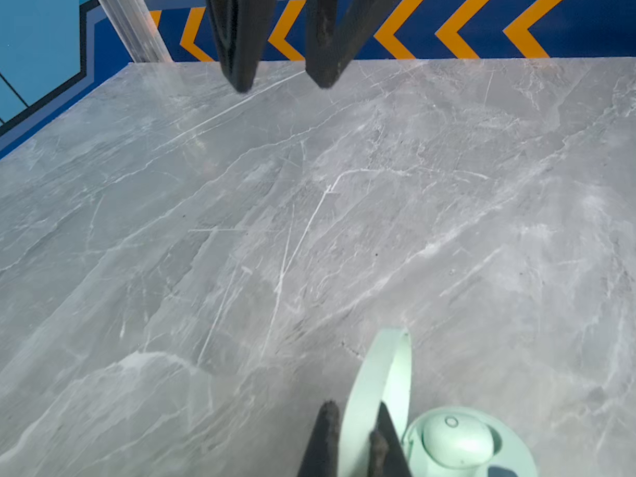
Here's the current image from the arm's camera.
- Looking at this picture, how long is the earbud located at (458, 440) (cm)? Roughly is fine. Digits only.
= 2
- Judging from the image, how far is the earbud located at (458, 440) from the mint-green oval plastic case located at (382, 383) (cm)? Roughly is fine. Digits only.
= 4
